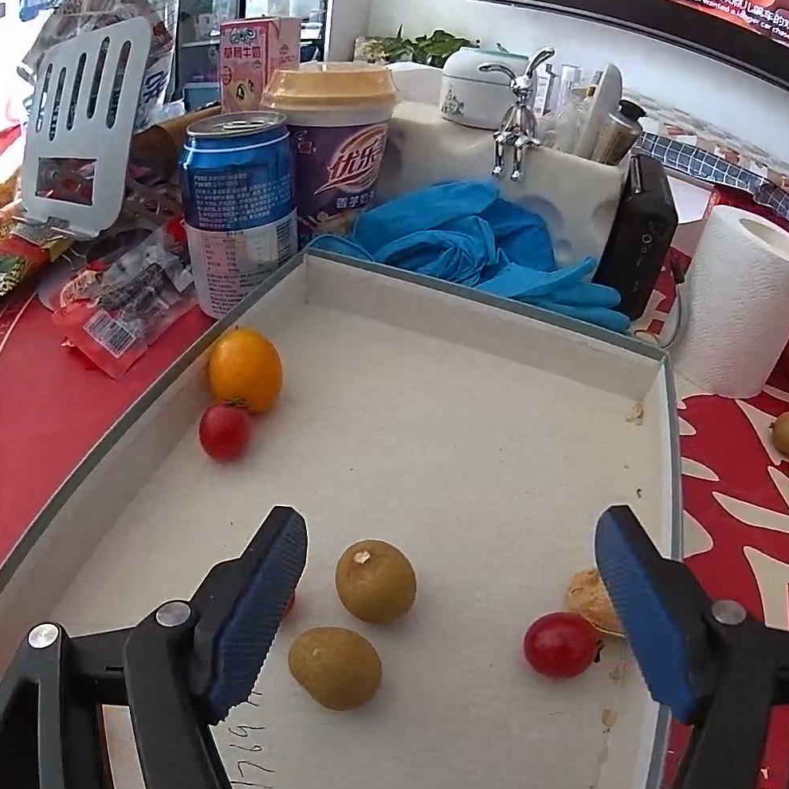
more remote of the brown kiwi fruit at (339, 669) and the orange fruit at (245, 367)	orange fruit
